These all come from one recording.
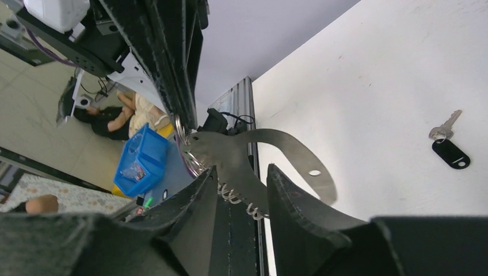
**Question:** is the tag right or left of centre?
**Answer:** right

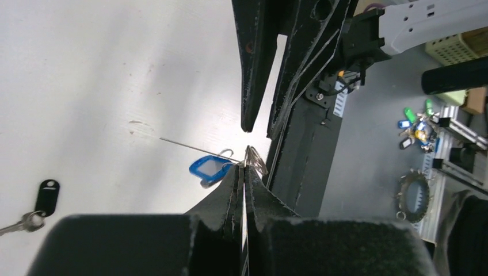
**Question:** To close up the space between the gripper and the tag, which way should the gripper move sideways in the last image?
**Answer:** left

